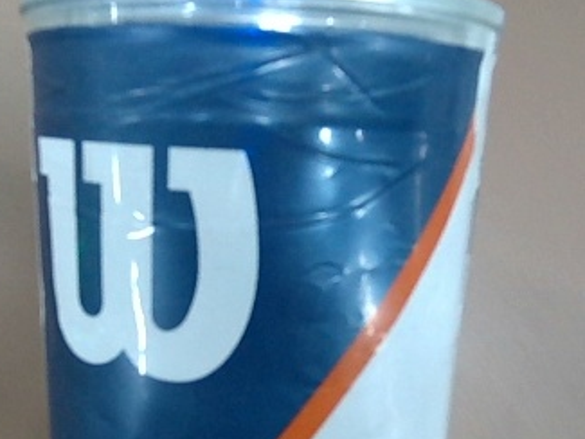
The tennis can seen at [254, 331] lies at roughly 3 inches from the camera.
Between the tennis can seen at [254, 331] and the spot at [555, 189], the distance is 9 inches.
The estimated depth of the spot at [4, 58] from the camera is 12 inches.
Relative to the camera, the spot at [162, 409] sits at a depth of 4 inches.
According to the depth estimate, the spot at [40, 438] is 11 inches from the camera.
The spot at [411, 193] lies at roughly 4 inches from the camera.
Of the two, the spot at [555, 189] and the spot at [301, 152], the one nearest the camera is the spot at [301, 152].
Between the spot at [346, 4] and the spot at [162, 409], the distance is 2 inches.
